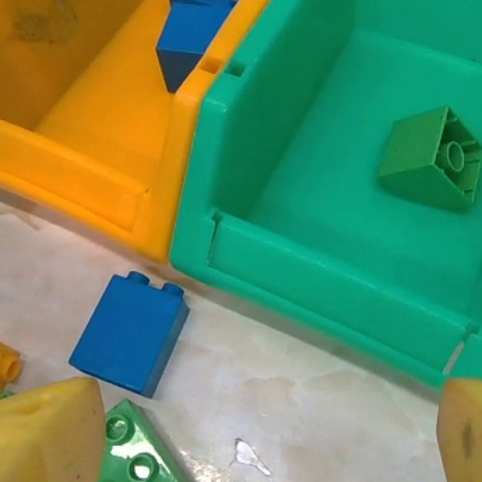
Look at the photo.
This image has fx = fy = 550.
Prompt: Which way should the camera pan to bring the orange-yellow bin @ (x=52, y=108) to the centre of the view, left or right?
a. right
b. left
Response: b

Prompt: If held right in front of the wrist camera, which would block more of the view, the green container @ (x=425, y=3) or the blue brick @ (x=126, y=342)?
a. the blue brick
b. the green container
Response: b

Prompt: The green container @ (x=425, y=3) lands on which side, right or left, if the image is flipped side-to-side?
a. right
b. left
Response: b

